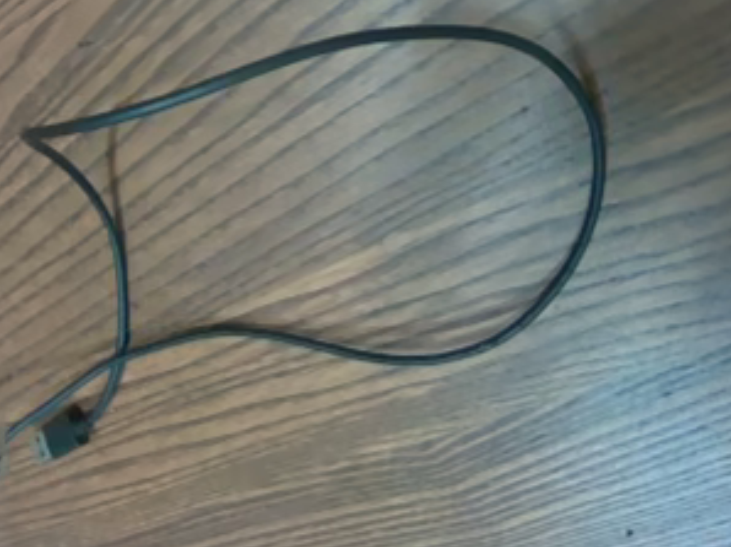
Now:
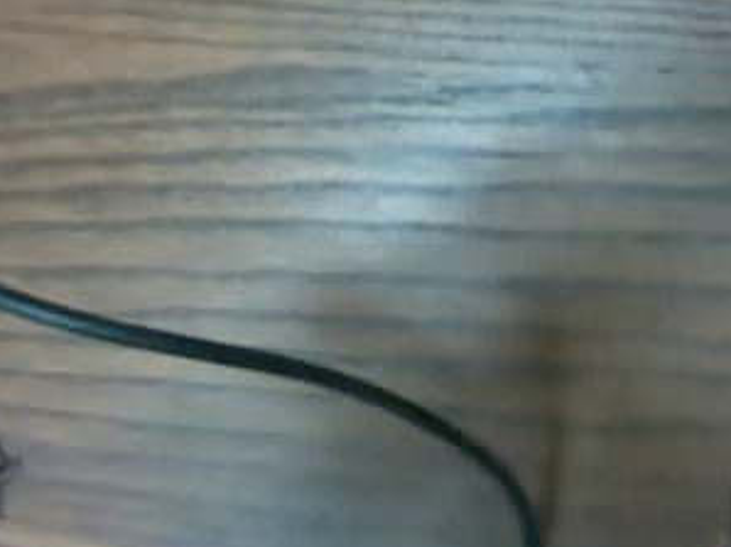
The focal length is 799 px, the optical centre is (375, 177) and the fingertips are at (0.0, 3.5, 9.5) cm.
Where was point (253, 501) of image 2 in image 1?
[397, 174]
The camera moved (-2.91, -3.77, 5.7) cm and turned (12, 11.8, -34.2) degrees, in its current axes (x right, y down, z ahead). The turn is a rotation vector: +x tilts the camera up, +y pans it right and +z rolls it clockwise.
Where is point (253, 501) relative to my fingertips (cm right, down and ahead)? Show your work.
In image 1: (397, 174)
Lens distortion: small
With the camera's turn undone = (397, 174) rotated by (-12, -11.8, 34.2) degrees = (187, 300)
Parallax in y = 300 − 501 = -201 px
Pixels from centre = 300 − 177 = 123 px
Depth = (focal length × move down − pixels from centre × move ahead) / parallax = (799 × (-3.77) − 123 × 5.7) / (-201) = (-3012.23 − 701.1) / (-201) = -3713.33 / (-201) = 18.5 cm
Right of the camera = (x − centre x) × depth / focal length = (253 − 375) × 18.5 / 799 = -2.8 cm
Down from the camera = (y − centre y) × depth / focal length = (501 − 177) × 18.5 / 799 = 7.5 cm
Offset = (right, down, depth) − fingertips = (-2.8, 7.5, 18.5) − (0.0, 3.5, 9.5) = (-2.8, 4.0, 9.0) cm
Between the fingers? no
